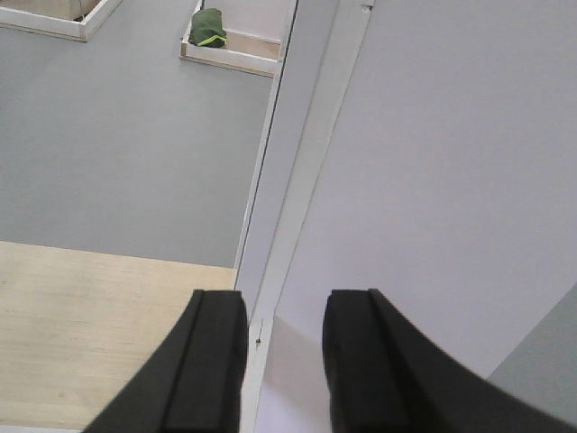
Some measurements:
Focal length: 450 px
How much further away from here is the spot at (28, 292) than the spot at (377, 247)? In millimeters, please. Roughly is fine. 678 millimeters
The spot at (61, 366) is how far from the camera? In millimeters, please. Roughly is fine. 1099 millimeters
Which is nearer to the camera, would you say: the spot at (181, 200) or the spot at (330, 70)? the spot at (330, 70)
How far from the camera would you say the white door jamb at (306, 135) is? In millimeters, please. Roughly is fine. 441 millimeters
